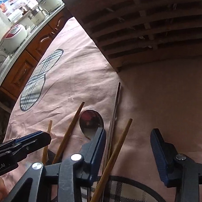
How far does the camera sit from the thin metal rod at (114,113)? Estimated at 15.9 cm.
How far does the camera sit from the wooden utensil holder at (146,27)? Estimated at 12.1 cm.
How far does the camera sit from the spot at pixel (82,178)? Estimated at 7.0 cm.
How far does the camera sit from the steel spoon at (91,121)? Estimated at 15.4 cm.
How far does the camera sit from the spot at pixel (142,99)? Estimated at 14.7 cm.
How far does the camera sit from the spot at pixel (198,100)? Estimated at 11.0 cm.
